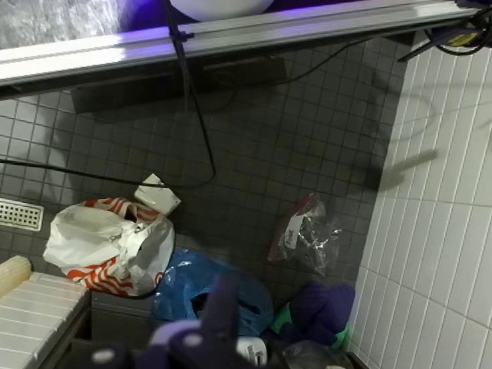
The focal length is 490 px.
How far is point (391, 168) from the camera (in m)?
1.513
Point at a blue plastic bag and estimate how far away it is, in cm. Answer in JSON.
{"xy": [193, 270], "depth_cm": 131.8}
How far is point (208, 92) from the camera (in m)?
1.400
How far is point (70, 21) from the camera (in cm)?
47.2
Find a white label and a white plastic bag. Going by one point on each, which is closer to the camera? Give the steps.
White label: at (293, 228), depth ≈ 144.7 cm
White plastic bag: at (125, 254), depth ≈ 109.9 cm
Depths: 109.9 < 144.7
Closer: white plastic bag
